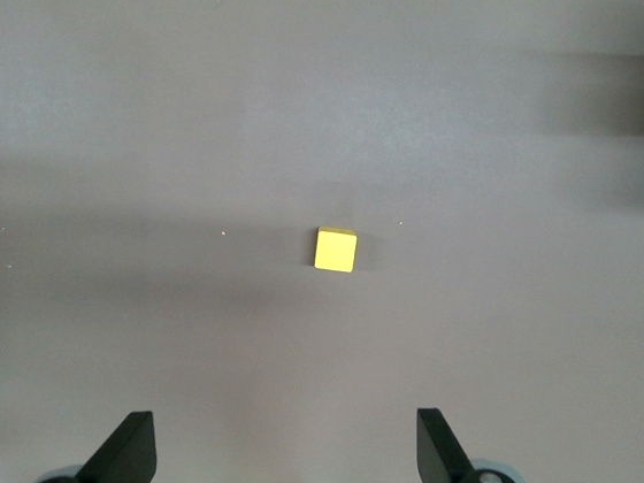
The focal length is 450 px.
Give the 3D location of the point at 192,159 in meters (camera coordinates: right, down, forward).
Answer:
(-0.174, -0.110, 0.599)

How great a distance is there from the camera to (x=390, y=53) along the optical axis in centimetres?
57.3

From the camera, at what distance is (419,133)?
590 millimetres

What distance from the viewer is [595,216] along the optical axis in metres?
0.607

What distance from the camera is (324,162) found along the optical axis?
1.963 feet

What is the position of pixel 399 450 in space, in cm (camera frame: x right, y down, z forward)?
(11.9, 32.2, 67.4)

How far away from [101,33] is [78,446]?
0.608m

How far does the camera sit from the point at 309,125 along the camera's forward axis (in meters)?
0.590

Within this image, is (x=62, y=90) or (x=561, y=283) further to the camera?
(x=561, y=283)

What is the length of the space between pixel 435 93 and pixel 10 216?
0.604 m

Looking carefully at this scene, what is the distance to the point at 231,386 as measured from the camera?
0.658 meters

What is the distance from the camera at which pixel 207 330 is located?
2.106 ft

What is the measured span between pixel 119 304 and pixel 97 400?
0.164 metres

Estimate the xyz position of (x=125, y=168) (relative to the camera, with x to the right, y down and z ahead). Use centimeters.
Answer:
(-26.6, -9.9, 60.1)

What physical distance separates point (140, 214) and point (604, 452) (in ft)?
2.543

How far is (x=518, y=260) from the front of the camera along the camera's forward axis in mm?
619

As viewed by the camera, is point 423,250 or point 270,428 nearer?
point 423,250

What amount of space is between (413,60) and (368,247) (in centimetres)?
24.9

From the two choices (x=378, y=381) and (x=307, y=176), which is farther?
(x=378, y=381)

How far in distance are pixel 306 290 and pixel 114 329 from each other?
29.0 cm

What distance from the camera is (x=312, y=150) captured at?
0.595 m
